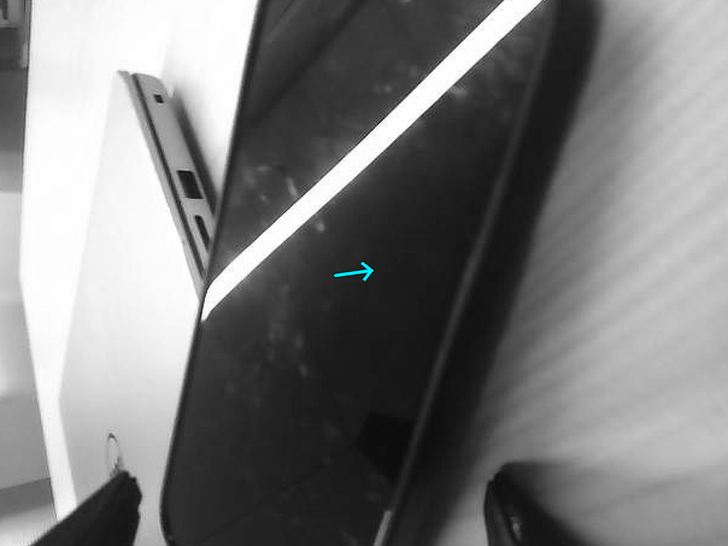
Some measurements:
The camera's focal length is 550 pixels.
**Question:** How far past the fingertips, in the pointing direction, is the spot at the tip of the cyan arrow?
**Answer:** 0.025 m

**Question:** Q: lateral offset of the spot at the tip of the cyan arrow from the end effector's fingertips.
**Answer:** right by 0.009 m

